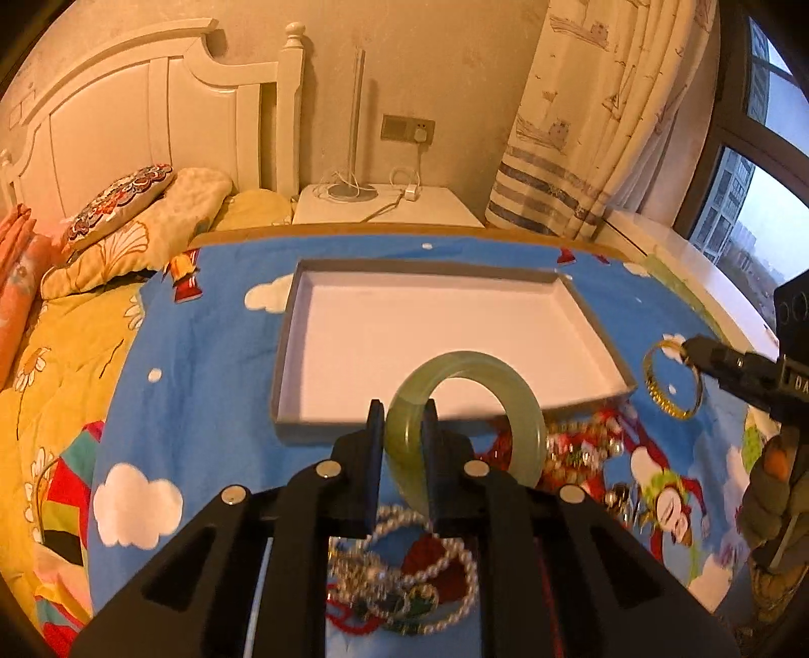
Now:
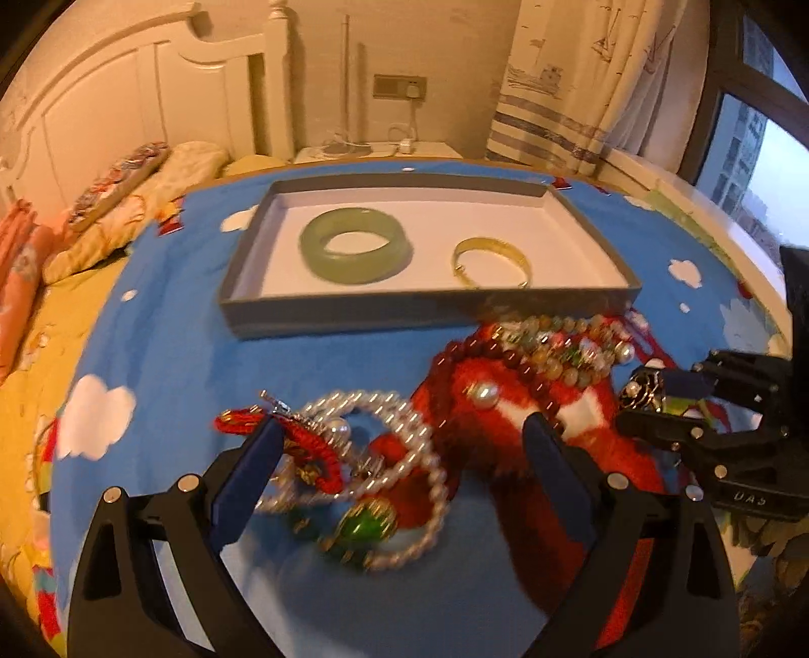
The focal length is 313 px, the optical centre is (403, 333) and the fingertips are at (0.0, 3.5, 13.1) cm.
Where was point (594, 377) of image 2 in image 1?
[590, 475]
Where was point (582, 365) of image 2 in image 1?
[581, 467]
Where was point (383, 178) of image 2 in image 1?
[408, 266]
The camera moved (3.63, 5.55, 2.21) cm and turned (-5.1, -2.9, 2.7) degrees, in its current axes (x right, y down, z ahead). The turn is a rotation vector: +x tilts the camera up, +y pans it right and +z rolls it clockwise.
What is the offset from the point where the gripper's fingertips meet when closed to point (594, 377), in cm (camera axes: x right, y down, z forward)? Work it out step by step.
In image 1: (590, 475)
Lens distortion: too large to triangulate
Depth ~ 16.3 cm
Right of the camera ~ 11.6 cm
Down from the camera ~ 2.7 cm
From the fingertips = (right, down, depth) - fingertips = (11.6, 2.7, 16.3) - (0.0, 3.5, 13.1) = (11.6, -0.8, 3.2) cm
Between the fingers? no
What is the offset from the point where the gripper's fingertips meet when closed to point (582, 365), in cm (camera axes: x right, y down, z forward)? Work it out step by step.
In image 1: (581, 467)
Lens distortion: too large to triangulate
Depth ~ 16.4 cm
Right of the camera ~ 10.7 cm
Down from the camera ~ 1.9 cm
From the fingertips = (right, down, depth) - fingertips = (10.7, 1.9, 16.4) - (0.0, 3.5, 13.1) = (10.7, -1.6, 3.3) cm
Between the fingers? no
